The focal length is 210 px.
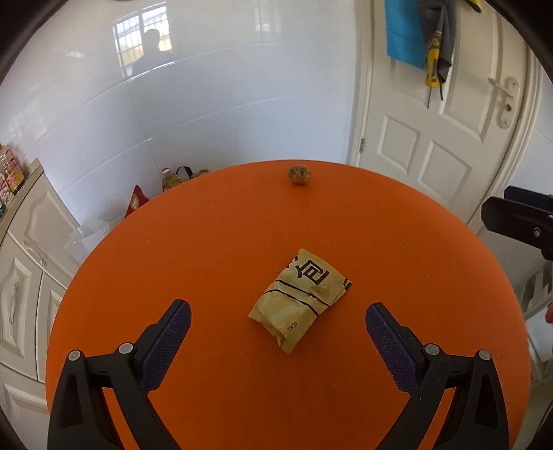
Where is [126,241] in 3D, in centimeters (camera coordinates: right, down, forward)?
(-19.9, 0.5, 23.6)

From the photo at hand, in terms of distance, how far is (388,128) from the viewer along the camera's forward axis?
0.883 meters

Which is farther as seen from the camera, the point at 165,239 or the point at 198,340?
the point at 165,239

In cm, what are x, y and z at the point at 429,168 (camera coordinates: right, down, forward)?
(69.1, -31.5, 79.2)

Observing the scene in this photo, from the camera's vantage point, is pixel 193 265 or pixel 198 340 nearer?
pixel 198 340

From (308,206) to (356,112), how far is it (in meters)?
1.063

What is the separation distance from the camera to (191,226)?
24.6 centimetres

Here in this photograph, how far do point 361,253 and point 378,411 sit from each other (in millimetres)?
155

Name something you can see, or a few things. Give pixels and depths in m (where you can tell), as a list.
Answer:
- door (449, 131): 0.602 m
- table (207, 242): 0.231 m
- wrapper (299, 299)

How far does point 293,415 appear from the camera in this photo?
12.9 cm

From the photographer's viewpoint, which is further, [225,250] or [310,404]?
[225,250]

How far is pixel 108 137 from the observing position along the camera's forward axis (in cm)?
58.4

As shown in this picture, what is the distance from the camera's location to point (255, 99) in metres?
0.811

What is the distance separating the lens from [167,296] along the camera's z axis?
0.192m

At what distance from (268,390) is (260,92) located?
99.7cm

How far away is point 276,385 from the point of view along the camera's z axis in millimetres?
145

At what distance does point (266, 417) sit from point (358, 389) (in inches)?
3.03

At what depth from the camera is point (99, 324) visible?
168 mm
